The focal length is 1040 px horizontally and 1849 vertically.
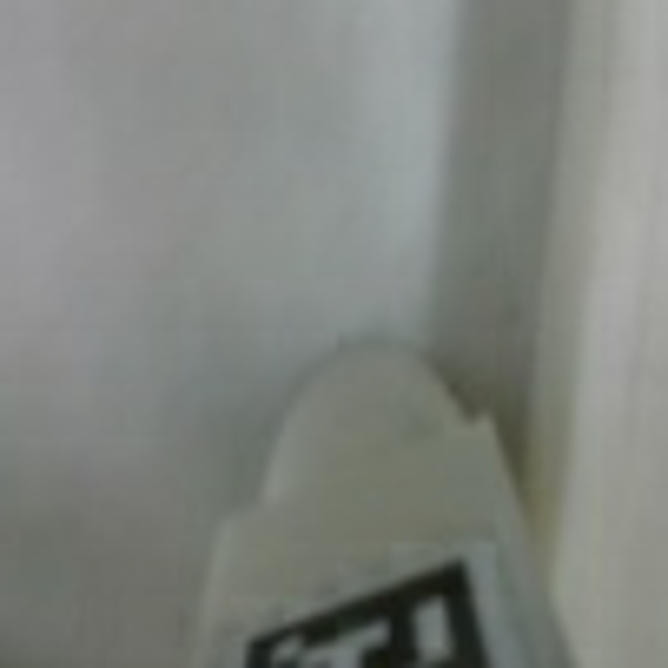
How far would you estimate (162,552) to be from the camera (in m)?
0.149

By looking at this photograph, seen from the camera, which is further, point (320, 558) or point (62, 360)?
point (62, 360)

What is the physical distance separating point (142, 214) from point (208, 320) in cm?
1.2

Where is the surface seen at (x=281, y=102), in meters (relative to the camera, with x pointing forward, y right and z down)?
(0.141, -0.007, -0.017)

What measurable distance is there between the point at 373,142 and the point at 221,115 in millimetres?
20

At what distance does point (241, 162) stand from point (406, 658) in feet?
0.232

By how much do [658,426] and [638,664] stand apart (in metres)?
0.016

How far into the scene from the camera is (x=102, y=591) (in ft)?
0.490

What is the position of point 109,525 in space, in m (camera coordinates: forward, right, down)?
(0.148, -0.032, 0.015)

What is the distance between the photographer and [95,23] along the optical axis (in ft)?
0.462

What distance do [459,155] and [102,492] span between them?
2.21 inches

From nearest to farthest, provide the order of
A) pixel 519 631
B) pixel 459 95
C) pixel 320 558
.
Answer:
pixel 519 631, pixel 320 558, pixel 459 95

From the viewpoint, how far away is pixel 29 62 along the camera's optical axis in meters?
0.141

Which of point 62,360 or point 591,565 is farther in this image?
point 62,360

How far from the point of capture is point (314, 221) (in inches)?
5.63

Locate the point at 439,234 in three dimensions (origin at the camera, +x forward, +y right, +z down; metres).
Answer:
(0.143, 0.014, -0.008)

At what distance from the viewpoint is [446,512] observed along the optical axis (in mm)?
99

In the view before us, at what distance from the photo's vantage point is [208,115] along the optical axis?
142mm

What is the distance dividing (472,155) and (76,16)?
0.053 m

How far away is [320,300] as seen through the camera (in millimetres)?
144

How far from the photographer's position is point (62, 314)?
0.476 ft

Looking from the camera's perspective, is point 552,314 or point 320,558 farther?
point 552,314

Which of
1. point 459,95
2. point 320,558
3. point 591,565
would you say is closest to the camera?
point 320,558
